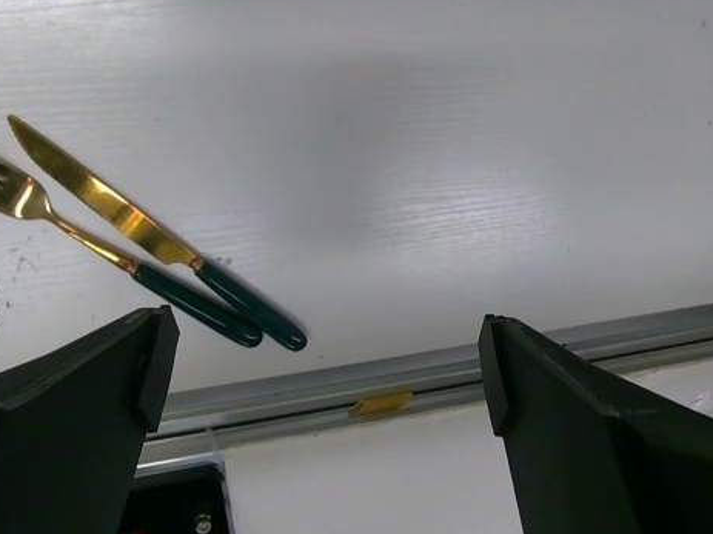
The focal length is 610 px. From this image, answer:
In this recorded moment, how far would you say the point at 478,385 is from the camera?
0.424 m

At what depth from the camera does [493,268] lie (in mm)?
382

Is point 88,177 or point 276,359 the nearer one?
point 88,177

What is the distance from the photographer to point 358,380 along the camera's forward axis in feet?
1.300

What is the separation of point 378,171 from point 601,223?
156 millimetres

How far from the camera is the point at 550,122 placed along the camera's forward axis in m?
0.349

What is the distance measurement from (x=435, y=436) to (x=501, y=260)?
0.135m

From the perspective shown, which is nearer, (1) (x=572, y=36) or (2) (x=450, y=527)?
(1) (x=572, y=36)

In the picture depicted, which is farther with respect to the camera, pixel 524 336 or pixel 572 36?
pixel 572 36

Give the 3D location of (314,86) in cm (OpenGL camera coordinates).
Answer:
(-2.1, 9.2, -30.8)

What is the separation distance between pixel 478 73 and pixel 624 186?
0.129 metres

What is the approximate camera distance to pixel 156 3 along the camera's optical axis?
0.274 m

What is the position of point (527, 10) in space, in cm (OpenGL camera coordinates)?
(9.0, 13.6, -31.7)

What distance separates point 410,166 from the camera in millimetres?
339

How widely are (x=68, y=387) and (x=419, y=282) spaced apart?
28.7 cm

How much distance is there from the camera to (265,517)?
1.381 ft

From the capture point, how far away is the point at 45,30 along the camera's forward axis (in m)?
0.268

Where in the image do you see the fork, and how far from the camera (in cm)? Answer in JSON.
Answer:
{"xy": [10, 191], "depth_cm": 29.2}

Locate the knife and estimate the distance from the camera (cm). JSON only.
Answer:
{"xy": [117, 214], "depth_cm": 31.0}
